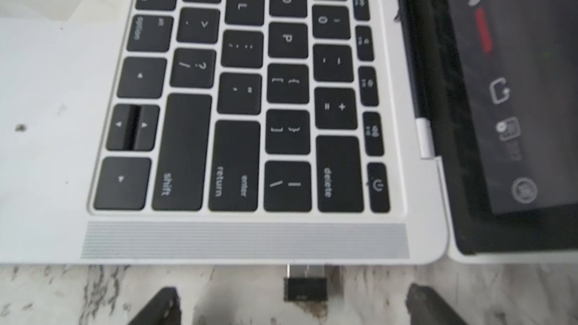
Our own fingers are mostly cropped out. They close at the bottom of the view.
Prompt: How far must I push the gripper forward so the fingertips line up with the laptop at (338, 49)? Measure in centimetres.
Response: 7.1 centimetres

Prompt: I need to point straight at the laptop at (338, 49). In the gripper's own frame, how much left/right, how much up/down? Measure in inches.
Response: right by 0.8 inches, then up by 2.1 inches

